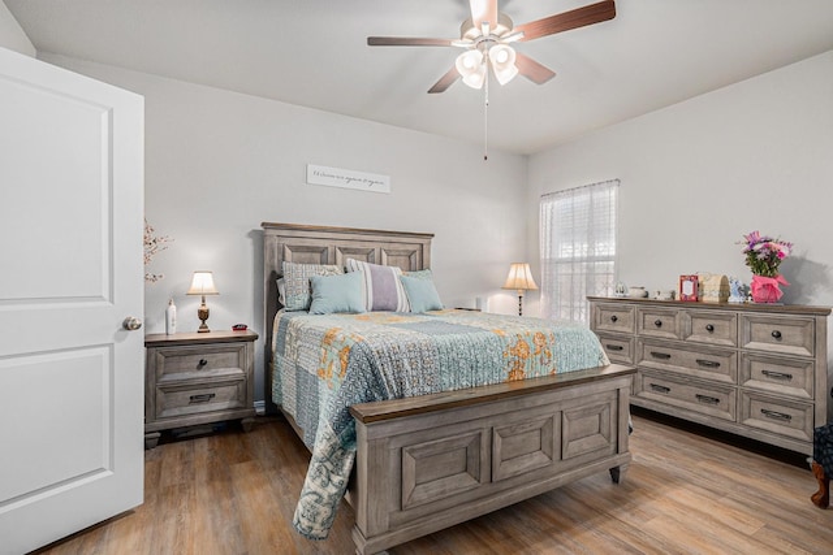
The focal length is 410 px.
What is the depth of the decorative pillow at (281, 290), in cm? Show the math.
Endpoints: (280, 277), (283, 307)
True span: about 23.9 cm
Apparent span = sqrt((283 - 280)^2 + (307 - 277)^2) = 30 px
Depth = focal length * true span / apparent span = 410 * 23.9 / 30 = 326.6 cm
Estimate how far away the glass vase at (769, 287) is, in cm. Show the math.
Endpoints: (750, 285), (788, 285)
True span: about 26.2 cm
Apparent span = 788 - 750 = 38 px
Depth = focal length * true span / apparent span = 410 * 26.2 / 38 = 282.7 cm
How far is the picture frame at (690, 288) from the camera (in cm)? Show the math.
Endpoints: (689, 274), (689, 301)
True span: about 21.2 cm
Apparent span = 301 - 274 = 27 px
Depth = focal length * true span / apparent span = 410 * 21.2 / 27 = 321.9 cm
